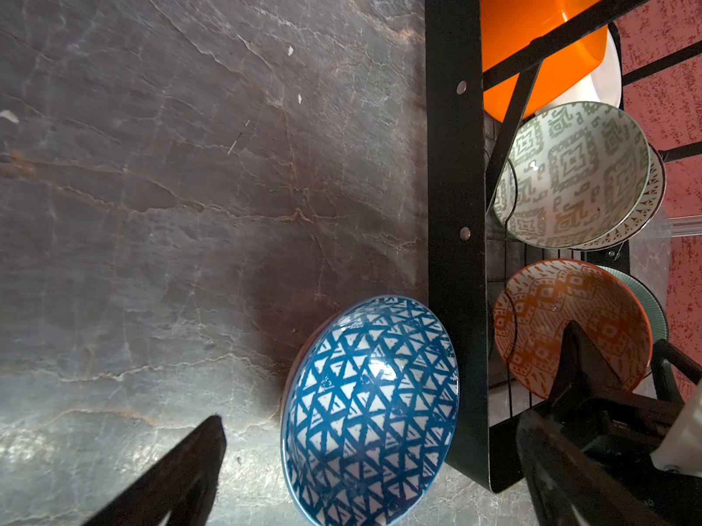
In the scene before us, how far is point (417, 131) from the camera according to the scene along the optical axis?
255mm

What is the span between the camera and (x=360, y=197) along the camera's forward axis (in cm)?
22.4

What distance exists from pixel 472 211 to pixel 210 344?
0.579 ft

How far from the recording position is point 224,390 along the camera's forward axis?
0.572 feet

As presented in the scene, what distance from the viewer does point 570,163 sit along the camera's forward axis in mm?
275

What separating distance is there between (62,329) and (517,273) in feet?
1.040

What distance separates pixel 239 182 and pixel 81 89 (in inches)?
3.01

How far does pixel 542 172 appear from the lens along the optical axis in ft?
0.957

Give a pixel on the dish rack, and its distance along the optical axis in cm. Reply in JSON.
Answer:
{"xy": [455, 182], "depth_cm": 20.4}

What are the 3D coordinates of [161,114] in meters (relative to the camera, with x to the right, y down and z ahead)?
(-0.100, -0.074, 0.164)

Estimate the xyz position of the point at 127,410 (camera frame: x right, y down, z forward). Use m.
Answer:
(-0.109, 0.068, 0.154)

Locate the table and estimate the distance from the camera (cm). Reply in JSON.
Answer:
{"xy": [136, 228], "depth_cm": 15.7}

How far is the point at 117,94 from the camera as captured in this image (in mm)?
155

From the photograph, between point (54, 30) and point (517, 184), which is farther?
point (517, 184)

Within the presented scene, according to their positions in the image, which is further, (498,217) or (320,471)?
(498,217)

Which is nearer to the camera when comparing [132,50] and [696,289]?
[132,50]

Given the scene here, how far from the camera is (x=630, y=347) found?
0.209 meters

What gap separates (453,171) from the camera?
0.206 metres

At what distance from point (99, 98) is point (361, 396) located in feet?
0.701
